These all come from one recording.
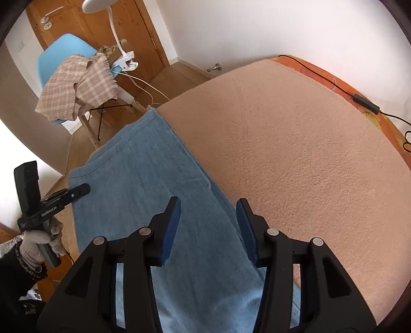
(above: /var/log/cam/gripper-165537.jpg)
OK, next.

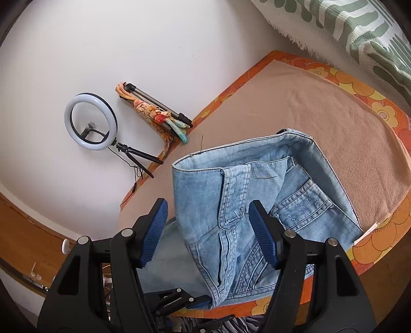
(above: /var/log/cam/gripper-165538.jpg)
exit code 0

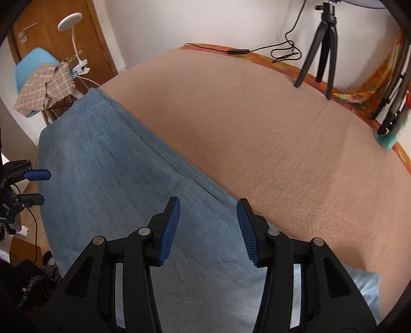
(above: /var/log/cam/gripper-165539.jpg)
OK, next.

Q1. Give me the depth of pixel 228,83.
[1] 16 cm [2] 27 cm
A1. 2

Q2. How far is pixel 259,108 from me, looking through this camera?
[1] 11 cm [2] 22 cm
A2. 2

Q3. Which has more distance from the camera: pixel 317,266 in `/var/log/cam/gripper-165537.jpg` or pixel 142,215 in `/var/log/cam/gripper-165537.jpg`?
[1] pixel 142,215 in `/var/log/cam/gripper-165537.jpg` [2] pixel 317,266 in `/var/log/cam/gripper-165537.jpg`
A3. 1

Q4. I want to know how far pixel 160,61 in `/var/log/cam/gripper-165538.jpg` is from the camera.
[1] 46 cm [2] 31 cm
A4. 1

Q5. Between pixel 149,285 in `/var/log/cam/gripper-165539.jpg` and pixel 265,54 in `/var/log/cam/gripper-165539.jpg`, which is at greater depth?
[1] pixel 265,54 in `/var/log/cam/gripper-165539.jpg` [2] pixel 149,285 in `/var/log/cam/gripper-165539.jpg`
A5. 1

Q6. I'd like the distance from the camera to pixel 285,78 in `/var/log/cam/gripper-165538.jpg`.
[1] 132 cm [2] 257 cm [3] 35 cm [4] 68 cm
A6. 3

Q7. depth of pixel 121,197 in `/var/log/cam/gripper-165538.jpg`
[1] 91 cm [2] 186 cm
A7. 1

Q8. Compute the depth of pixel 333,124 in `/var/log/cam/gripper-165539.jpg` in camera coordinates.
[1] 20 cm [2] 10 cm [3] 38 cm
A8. 1

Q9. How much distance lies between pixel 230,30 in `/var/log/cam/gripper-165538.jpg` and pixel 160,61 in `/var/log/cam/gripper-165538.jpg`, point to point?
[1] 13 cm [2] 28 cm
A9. 2

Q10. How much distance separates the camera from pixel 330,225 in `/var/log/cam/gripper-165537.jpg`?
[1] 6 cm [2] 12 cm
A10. 2

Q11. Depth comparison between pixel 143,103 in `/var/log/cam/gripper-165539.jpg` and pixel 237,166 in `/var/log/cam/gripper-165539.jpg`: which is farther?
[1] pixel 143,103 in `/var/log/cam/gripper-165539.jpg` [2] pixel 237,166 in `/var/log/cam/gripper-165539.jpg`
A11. 1

